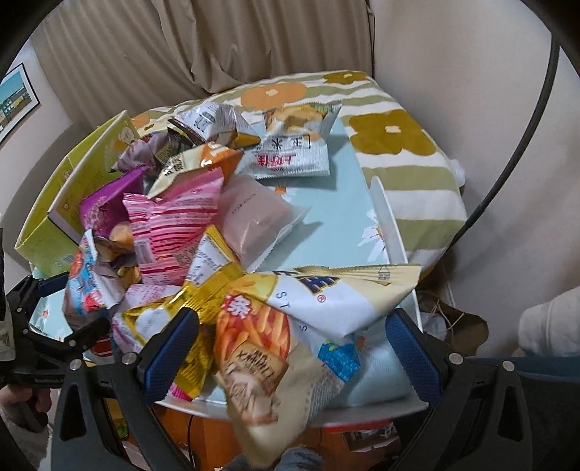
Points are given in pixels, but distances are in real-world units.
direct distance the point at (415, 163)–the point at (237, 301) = 55.6 cm
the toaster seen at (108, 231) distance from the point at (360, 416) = toaster not found
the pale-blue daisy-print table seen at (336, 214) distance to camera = 21.5 cm
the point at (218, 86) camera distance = 97.6 cm
